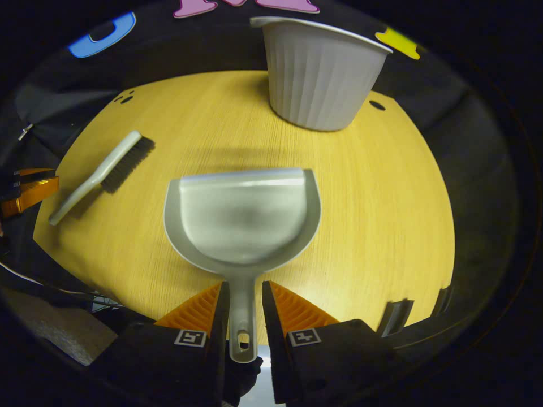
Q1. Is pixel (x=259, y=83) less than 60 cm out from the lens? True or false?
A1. true

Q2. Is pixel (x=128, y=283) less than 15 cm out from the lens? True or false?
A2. false

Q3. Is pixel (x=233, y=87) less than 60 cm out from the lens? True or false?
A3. true

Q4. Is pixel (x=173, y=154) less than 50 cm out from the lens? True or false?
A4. true

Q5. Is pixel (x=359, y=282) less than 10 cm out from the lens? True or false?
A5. false

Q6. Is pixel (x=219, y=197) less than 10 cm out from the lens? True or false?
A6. false

